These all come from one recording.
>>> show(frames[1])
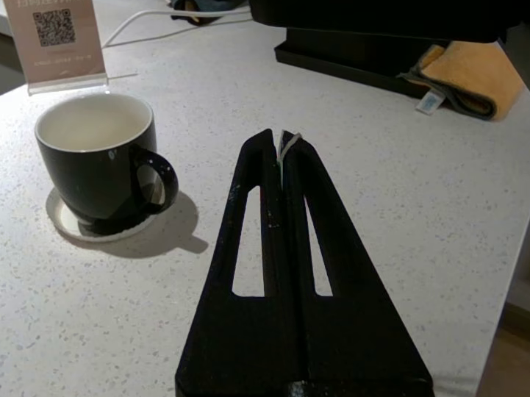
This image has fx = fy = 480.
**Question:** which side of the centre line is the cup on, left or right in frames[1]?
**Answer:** Left

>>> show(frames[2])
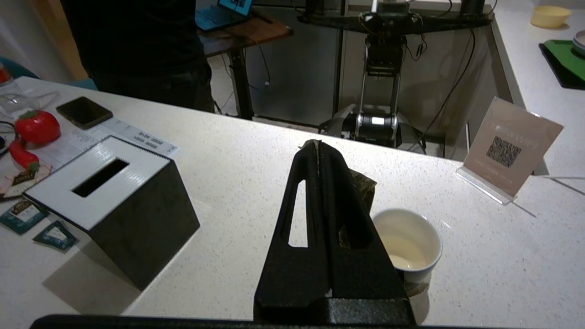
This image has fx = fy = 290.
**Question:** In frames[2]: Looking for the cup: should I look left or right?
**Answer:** Right

